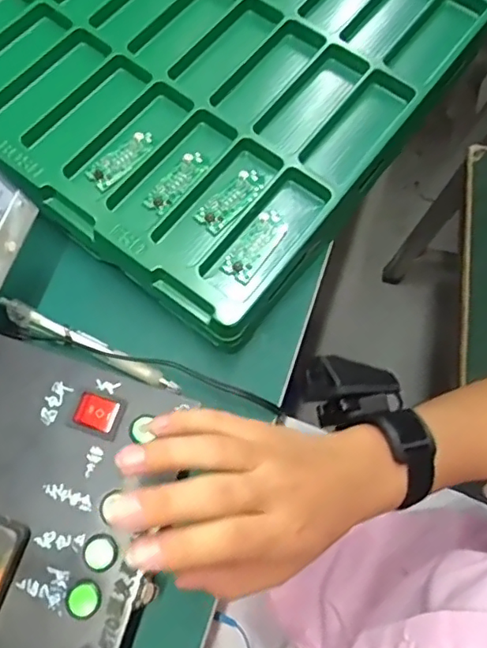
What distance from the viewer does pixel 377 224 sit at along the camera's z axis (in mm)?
1519

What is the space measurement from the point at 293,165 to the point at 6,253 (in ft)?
0.683

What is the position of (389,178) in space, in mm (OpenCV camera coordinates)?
(360, -361, 1416)

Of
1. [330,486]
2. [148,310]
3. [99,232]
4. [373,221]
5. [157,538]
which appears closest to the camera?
[157,538]

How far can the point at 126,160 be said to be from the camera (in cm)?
41.7

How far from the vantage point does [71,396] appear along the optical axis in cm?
33.9

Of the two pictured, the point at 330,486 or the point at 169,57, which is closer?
the point at 330,486

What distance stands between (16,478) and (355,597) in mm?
293

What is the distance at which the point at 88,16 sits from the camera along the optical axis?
1.459ft

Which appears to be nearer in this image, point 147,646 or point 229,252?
point 147,646

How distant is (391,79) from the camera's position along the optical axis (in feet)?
1.467

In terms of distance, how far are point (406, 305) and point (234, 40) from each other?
0.874 metres

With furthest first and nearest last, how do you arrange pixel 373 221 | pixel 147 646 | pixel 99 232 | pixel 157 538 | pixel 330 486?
pixel 373 221 > pixel 99 232 > pixel 147 646 > pixel 330 486 > pixel 157 538

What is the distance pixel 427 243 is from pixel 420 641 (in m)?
0.899

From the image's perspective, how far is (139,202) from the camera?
1.324 feet

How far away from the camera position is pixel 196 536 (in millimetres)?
239

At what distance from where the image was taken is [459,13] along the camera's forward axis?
0.488m

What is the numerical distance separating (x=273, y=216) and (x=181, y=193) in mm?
69

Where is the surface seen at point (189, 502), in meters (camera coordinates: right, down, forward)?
(-0.022, 0.074, 0.238)

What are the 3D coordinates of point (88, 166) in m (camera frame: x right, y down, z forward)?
(-0.115, -0.117, 0.411)

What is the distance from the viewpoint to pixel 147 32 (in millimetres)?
449

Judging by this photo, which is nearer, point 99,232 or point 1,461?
point 1,461

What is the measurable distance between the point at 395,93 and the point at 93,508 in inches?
14.87
